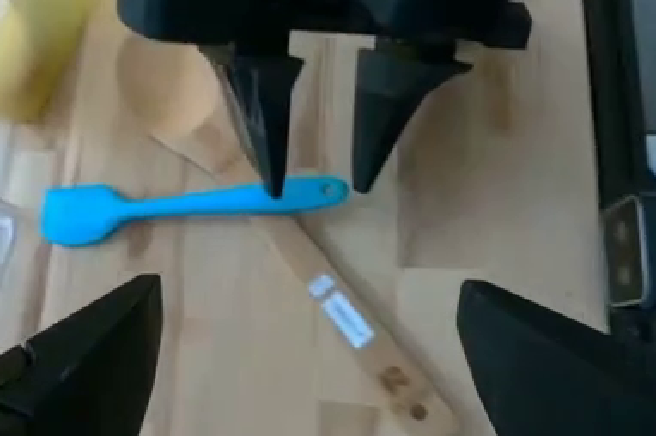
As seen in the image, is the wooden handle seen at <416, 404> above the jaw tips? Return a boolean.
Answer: False.
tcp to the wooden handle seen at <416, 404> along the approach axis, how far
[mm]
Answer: 121 mm from the fingertips.
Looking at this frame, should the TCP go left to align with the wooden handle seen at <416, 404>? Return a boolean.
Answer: False
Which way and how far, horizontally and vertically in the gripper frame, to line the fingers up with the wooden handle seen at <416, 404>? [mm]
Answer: You'd move 64 mm right and 120 mm down.
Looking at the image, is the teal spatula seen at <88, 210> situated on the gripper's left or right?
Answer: Left.
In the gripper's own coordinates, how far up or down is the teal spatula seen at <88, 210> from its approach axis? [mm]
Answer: Go 63 mm down.
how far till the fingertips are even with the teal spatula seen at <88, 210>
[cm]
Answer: About 23.7 cm, forward only.
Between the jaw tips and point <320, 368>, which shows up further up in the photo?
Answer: In the photo, the jaw tips appear further up.
